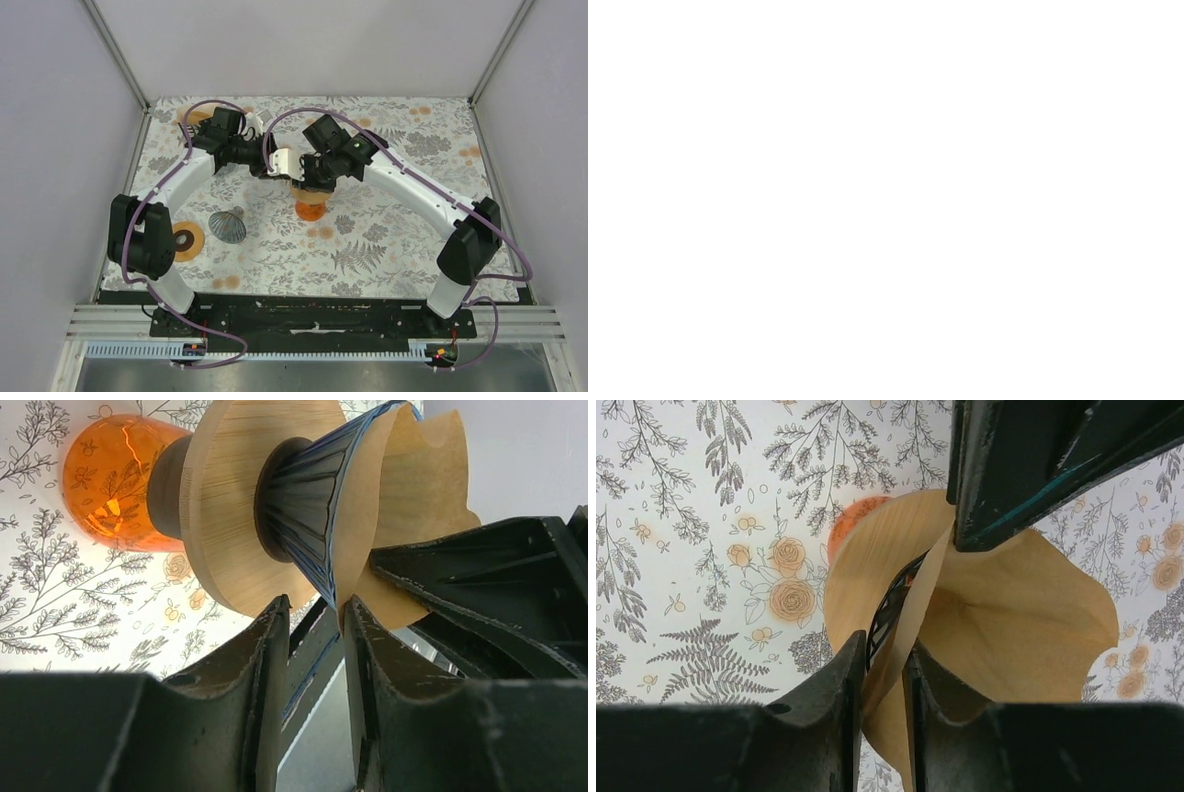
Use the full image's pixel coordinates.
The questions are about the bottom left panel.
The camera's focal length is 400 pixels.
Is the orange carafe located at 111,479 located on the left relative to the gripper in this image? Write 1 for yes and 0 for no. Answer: 1
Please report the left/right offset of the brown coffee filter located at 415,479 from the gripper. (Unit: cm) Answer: 4.9 centimeters right.
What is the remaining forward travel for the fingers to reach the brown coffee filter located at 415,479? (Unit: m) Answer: 0.071 meters.
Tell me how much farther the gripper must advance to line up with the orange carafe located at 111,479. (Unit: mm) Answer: 100 millimeters.
